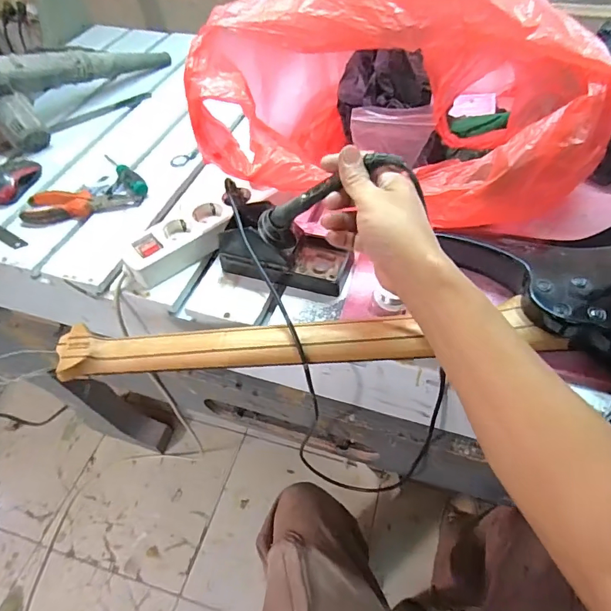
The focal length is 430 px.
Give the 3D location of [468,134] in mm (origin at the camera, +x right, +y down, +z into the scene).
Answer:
(204, -214, 532)

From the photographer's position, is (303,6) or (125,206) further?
(125,206)

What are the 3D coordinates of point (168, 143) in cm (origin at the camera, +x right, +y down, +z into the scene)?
(-22.1, -26.2, 71.3)

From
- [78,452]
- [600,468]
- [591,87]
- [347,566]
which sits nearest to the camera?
[600,468]

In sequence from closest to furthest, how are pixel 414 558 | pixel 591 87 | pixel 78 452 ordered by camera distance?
pixel 591 87, pixel 414 558, pixel 78 452

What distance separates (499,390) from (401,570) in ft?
3.040

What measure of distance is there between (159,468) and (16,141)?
2.859 feet

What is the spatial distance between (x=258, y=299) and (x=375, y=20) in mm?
320

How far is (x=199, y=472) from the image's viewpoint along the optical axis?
1.202 m

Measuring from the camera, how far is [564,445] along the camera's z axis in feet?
0.882

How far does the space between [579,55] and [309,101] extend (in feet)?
1.105

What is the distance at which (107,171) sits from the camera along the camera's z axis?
0.697 meters

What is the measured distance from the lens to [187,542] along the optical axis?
109.2cm

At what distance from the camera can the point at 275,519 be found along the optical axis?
2.305 ft

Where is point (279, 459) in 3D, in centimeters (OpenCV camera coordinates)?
(-6.9, 42.5, 120.3)

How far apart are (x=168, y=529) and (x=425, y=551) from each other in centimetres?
63.6

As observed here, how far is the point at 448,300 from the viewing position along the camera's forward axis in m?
0.319

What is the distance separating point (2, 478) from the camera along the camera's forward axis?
1.239 metres

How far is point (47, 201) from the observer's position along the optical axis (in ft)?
2.100

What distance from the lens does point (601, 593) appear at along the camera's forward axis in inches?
9.92

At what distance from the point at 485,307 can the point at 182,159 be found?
1.810ft

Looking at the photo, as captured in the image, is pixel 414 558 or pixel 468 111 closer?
pixel 468 111

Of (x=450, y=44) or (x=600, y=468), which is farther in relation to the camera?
(x=450, y=44)
